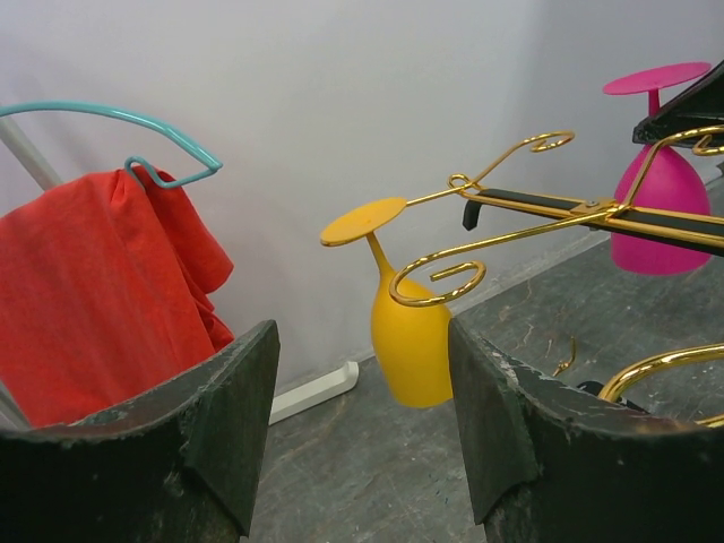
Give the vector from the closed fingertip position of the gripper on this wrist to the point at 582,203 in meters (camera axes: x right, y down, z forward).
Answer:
(0.129, -0.060, 0.112)

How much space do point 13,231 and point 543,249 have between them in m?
0.681

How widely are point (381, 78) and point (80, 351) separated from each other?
0.469m

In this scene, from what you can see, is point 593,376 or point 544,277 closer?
point 593,376

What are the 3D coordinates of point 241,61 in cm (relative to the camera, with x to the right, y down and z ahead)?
(-15.2, -25.0, 52.4)

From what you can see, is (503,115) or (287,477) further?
(503,115)

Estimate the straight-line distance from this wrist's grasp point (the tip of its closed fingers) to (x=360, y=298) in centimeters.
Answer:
51.5

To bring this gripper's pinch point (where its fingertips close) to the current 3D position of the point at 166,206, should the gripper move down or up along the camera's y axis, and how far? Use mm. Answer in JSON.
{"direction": "up", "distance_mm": 72}

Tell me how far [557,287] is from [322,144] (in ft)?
1.318

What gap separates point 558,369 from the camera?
0.525 meters

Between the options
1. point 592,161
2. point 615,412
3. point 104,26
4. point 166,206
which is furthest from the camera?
point 592,161

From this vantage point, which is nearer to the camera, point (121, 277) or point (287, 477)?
point (121, 277)

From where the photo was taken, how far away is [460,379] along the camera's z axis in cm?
12.6

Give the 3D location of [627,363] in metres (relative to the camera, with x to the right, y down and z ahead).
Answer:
(0.291, 0.105, 0.493)

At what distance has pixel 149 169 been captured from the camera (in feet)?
1.125

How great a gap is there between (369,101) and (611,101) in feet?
1.235

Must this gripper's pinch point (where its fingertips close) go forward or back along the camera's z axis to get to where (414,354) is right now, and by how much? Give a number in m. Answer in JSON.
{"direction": "forward", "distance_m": 0.216}

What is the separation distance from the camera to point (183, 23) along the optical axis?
49.9 centimetres

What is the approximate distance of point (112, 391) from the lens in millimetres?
477

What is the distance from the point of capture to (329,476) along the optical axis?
51.8cm

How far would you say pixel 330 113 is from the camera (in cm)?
56.6

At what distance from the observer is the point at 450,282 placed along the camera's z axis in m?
0.686

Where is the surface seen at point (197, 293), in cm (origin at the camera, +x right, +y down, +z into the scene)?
(-15.5, 2.1, 39.7)

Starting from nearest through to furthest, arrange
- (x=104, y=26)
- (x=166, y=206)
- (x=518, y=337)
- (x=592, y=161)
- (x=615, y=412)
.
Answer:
(x=615, y=412) → (x=166, y=206) → (x=104, y=26) → (x=518, y=337) → (x=592, y=161)

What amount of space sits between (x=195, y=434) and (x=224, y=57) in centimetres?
54.4

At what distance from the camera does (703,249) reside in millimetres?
193

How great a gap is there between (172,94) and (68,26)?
120mm
